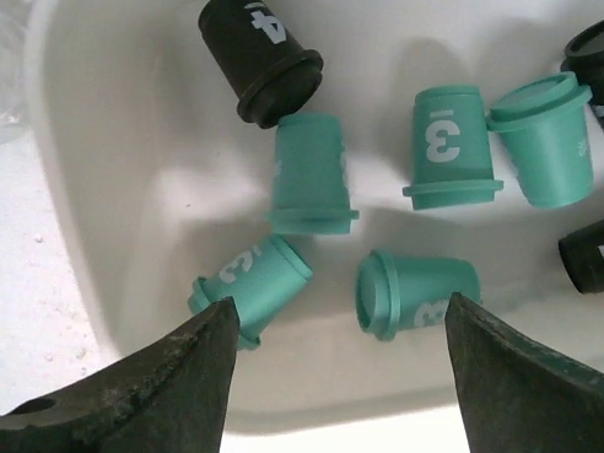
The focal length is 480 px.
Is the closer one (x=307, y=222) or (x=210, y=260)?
(x=307, y=222)

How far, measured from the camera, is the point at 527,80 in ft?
0.622

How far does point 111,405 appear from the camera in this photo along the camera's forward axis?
0.244ft

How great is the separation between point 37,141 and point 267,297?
3.56 inches

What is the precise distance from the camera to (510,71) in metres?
0.189

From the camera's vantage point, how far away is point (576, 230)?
20.0 cm

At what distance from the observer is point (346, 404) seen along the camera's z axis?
160 millimetres

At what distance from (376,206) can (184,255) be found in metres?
0.084

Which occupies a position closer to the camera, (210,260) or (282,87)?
(282,87)

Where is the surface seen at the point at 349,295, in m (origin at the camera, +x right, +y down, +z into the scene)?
(0.021, 0.030, 0.208)

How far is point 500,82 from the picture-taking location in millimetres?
190

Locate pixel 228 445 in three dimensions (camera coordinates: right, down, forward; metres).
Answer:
(-0.034, 0.103, 0.225)

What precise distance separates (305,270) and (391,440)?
0.101 m

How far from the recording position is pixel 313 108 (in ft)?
0.635

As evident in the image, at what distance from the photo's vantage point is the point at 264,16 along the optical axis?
0.163 metres

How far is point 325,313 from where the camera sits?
0.210 m

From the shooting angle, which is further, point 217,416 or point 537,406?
point 217,416

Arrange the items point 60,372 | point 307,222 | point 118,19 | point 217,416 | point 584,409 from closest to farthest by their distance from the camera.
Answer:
1. point 584,409
2. point 217,416
3. point 118,19
4. point 307,222
5. point 60,372

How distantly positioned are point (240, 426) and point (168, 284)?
0.063 metres

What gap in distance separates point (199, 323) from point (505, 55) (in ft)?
0.510

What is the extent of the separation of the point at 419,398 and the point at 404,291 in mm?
38

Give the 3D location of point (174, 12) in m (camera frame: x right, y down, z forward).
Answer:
(-0.045, -0.076, 0.173)

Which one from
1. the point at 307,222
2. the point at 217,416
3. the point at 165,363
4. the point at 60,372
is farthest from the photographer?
the point at 60,372
